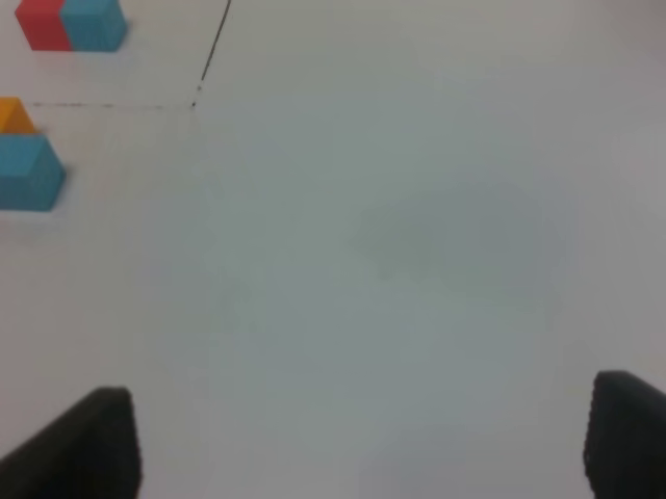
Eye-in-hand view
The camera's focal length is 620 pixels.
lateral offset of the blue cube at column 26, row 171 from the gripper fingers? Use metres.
left 0.213 metres
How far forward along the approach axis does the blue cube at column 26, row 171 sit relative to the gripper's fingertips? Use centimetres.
32.7 centimetres
